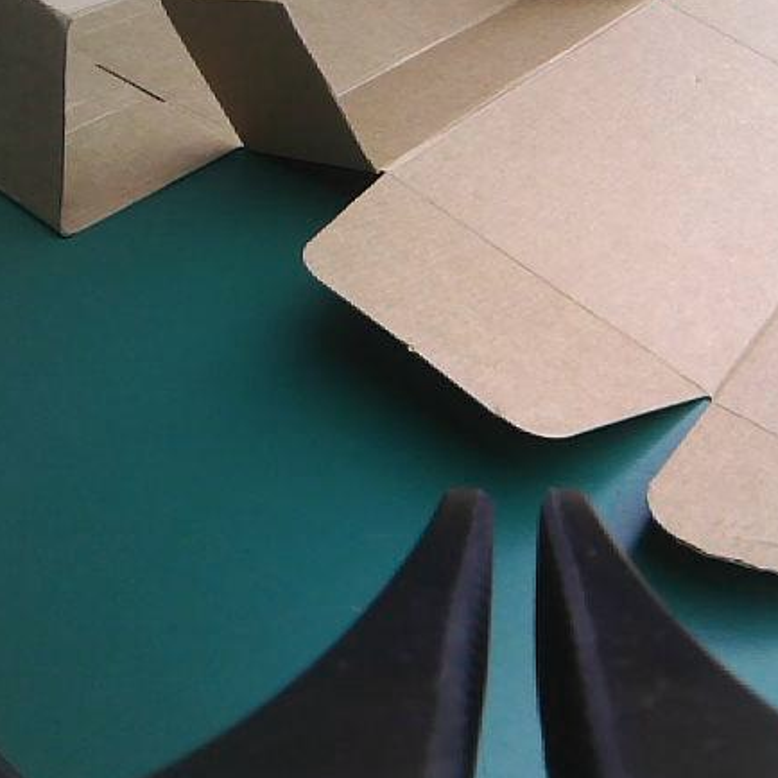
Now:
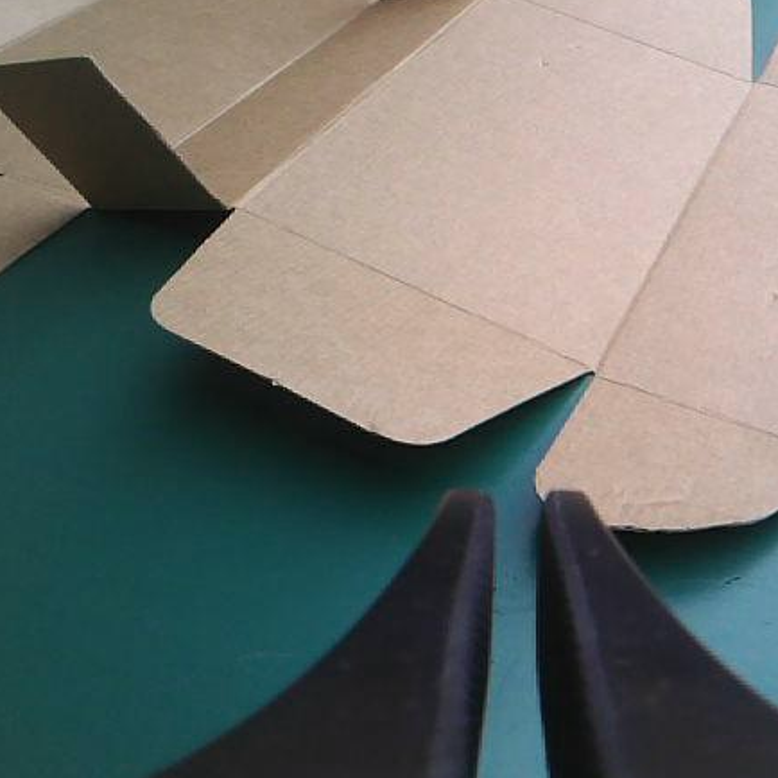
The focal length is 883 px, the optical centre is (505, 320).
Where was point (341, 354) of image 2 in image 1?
[471, 333]
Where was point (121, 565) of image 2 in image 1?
[233, 497]
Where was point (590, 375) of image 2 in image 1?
[707, 400]
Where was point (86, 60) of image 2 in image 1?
[280, 5]
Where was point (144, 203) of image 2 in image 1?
[294, 152]
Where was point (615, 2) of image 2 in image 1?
[777, 30]
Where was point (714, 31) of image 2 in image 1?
out of view
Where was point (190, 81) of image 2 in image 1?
[348, 41]
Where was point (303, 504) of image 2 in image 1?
[412, 472]
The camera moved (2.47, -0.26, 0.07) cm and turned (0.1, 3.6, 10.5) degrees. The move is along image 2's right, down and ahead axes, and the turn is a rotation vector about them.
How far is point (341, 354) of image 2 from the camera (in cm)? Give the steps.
In image 1: (471, 333)
Lens distortion: small
With the camera's turn undone = (471, 333) rotated by (-0.1, -3.6, -10.5) degrees = (419, 346)
Disparity in x = 419 − 341 = 78 px
Pixels from centre = 419 − 505 = -86 px
Depth = (focal length × move right − pixels from centre × move ahead) ÷ disparity = (883 × 2.47 − (-86) × 0.07) ÷ 78 = (2181.01 − (-6.02)) ÷ 78 = 2187.03 ÷ 78 = 28.0 cm
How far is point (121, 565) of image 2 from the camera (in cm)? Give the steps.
In image 1: (233, 497)
Lens distortion: small
With the camera's turn undone = (233, 497) rotated by (-0.1, -3.6, -10.5) degrees = (209, 555)
Disparity in x = 209 − 121 = 88 px
Pixels from centre = 209 − 505 = -296 px
Depth = (focal length × move right − pixels from centre × move ahead) ÷ disparity = (883 × 2.47 − (-296) × 0.07) ÷ 88 = (2181.01 − (-20.72)) ÷ 88 = 2201.73 ÷ 88 = 25.0 cm
